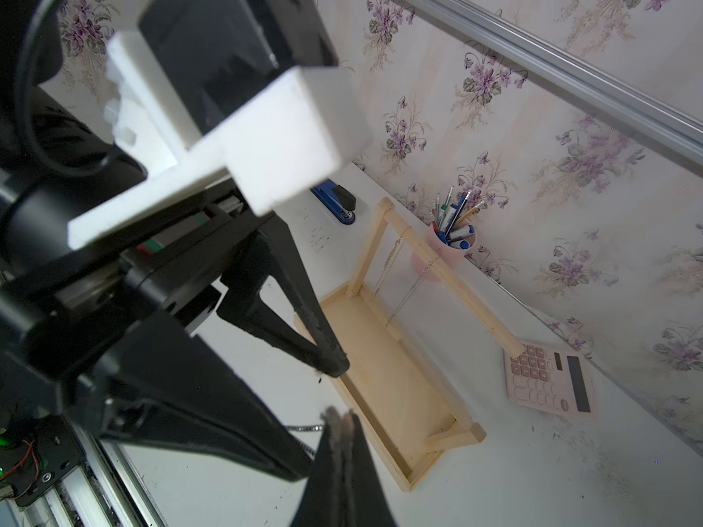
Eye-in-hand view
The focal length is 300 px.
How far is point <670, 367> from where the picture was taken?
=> 58.7 centimeters
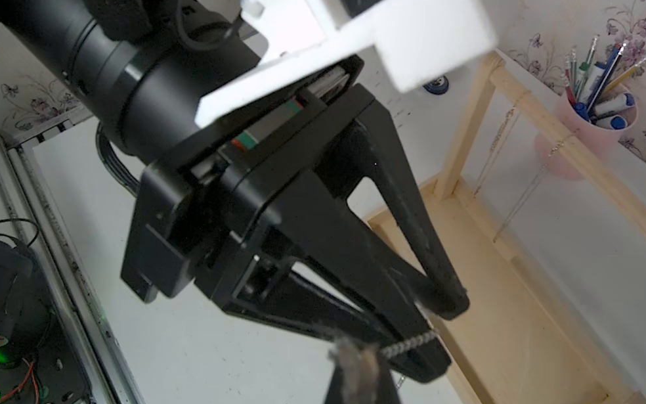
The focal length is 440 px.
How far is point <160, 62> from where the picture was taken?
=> 15.2 centimeters
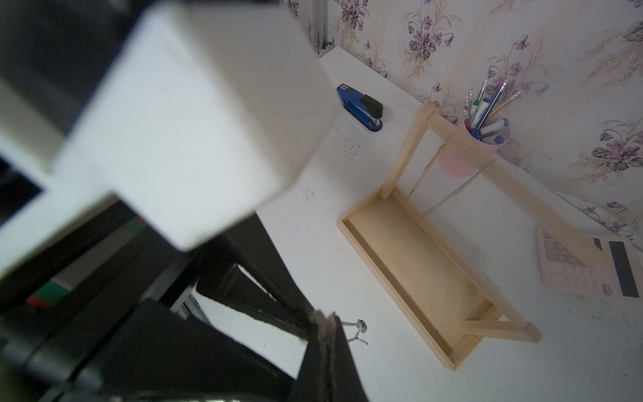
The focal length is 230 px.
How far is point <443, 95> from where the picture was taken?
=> 59.0 centimeters
